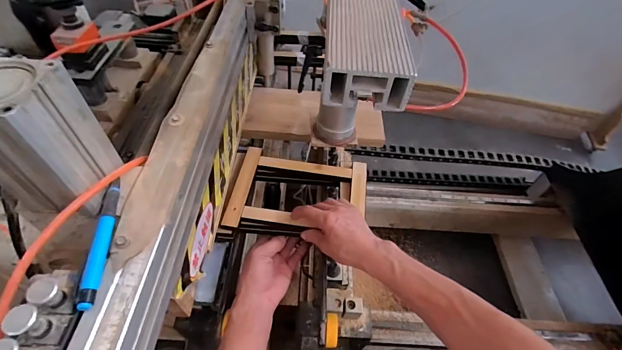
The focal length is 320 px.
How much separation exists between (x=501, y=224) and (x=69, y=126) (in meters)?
1.829

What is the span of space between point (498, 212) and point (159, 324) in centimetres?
168.6

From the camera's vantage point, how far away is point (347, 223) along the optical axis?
0.466 metres

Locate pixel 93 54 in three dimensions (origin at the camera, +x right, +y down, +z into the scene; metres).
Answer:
(-0.405, -0.224, 0.598)

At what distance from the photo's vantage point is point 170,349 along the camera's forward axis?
127.0cm

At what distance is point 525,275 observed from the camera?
1.543 meters

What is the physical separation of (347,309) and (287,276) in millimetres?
118

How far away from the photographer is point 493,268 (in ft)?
5.601

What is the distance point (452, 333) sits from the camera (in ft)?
1.183

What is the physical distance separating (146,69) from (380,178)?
4.491 ft

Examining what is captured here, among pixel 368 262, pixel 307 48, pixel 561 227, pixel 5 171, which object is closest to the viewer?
pixel 5 171

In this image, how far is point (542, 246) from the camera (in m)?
1.670

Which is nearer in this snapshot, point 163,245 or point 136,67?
point 163,245

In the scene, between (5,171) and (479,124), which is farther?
(479,124)

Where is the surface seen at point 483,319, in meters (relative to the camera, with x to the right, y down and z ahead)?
(0.181, 0.152, 0.335)

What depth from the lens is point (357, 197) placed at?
0.572 m

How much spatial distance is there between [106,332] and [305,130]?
1.751ft

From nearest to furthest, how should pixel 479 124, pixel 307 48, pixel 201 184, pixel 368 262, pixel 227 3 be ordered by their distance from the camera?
pixel 201 184, pixel 368 262, pixel 227 3, pixel 307 48, pixel 479 124

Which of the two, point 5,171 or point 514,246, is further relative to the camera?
point 514,246

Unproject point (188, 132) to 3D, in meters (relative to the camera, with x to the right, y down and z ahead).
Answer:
(-0.138, -0.048, 0.362)

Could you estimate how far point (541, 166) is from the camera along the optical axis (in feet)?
5.500

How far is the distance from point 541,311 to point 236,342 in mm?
1559

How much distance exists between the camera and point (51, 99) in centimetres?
23.1
